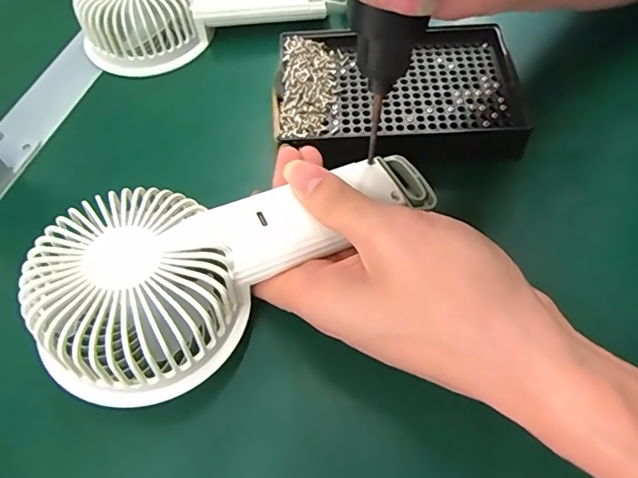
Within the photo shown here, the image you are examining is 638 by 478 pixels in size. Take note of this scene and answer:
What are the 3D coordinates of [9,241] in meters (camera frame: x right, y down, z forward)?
(-0.173, 0.002, 0.269)

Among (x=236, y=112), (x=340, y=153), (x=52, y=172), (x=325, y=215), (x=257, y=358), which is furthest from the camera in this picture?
(x=236, y=112)

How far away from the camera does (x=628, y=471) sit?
145mm

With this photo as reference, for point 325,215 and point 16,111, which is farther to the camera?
point 16,111

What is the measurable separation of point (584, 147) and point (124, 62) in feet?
0.965

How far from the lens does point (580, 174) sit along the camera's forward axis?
0.885 ft

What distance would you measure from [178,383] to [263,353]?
48mm

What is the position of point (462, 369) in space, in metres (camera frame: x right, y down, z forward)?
(0.049, 0.044, 0.162)

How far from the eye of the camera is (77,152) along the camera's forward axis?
30.1cm

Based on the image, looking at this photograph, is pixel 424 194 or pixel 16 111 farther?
pixel 16 111

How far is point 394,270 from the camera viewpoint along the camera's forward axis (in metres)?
0.166

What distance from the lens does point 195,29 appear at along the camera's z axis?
0.324m

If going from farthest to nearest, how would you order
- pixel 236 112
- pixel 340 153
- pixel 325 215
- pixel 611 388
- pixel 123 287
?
pixel 236 112 > pixel 340 153 > pixel 325 215 > pixel 123 287 > pixel 611 388

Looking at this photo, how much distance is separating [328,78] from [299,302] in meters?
0.163

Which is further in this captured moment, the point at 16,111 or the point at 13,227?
the point at 16,111

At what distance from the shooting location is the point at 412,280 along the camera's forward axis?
0.532 feet

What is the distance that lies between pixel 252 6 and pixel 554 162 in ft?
0.715

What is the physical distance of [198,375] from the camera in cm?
19.8

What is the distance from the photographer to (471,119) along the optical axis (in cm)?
27.5

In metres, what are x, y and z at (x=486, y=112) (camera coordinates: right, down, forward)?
(0.096, -0.073, 0.276)

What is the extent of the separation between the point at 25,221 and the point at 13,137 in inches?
2.49

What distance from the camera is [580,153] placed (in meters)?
0.278

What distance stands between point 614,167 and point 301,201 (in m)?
0.186
